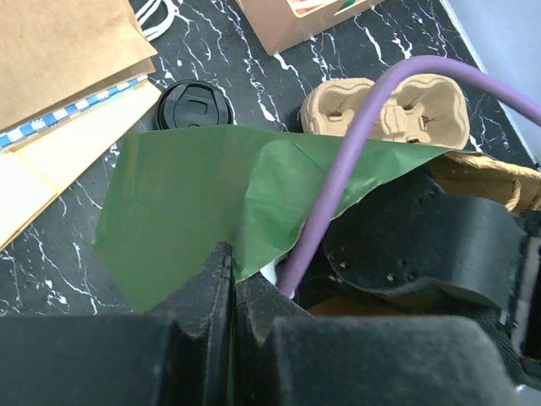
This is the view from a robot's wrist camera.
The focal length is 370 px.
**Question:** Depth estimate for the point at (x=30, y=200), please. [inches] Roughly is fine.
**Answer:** 14

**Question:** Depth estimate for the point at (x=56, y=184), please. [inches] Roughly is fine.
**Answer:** 14

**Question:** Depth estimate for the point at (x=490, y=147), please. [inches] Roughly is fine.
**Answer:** 23

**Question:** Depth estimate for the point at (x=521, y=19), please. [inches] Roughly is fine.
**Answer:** 22

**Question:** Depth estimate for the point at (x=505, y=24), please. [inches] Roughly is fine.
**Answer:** 23

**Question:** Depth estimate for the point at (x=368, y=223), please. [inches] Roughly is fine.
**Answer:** 6

